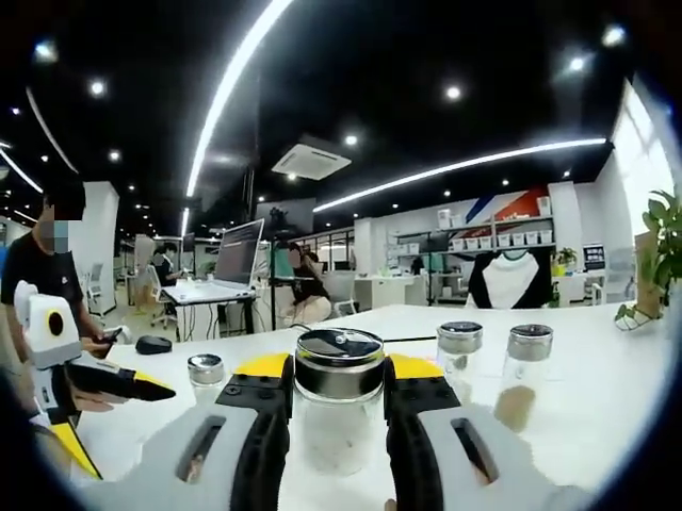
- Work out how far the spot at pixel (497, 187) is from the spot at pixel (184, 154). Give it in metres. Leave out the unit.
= 6.42
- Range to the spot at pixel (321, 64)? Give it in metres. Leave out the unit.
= 1.63
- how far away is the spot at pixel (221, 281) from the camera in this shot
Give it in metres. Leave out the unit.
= 0.83
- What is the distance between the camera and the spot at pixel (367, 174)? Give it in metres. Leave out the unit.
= 4.29
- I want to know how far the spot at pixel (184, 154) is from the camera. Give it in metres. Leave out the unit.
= 2.82
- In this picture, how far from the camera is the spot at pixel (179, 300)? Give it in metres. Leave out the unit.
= 0.50
